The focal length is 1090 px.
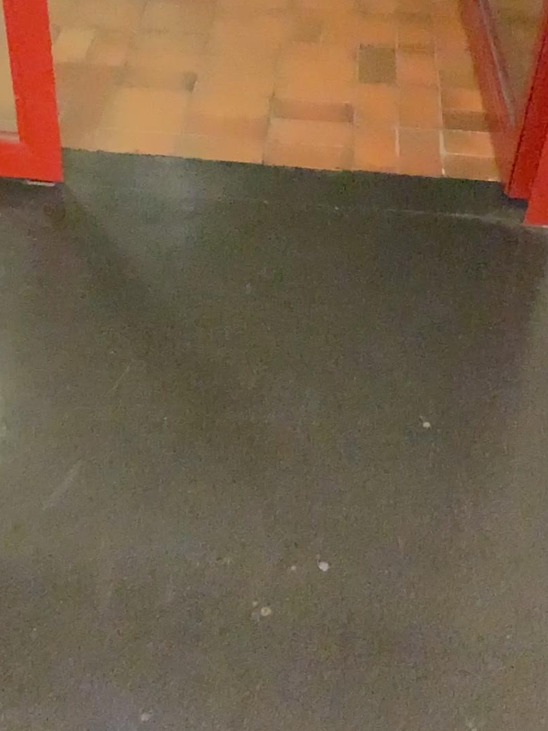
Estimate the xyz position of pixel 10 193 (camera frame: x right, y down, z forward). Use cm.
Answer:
(-58, -38, 237)

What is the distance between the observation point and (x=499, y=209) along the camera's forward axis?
2407mm

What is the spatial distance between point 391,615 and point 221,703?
29 cm

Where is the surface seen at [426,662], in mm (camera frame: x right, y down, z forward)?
(214, 414, 1581)

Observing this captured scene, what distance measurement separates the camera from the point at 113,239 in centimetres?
226

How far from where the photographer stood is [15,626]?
1577 mm

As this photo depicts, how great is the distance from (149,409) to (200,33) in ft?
4.67

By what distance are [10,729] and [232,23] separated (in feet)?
6.93

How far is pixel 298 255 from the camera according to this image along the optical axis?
7.40ft

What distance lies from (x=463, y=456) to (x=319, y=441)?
242 mm

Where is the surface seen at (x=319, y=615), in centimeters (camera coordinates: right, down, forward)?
(6, 36, 163)

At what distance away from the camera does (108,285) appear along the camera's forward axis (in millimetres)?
2150

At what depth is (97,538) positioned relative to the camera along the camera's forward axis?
5.60ft

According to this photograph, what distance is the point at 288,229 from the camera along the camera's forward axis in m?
2.32

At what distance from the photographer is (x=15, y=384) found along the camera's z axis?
6.37ft

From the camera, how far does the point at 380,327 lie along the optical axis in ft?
6.90
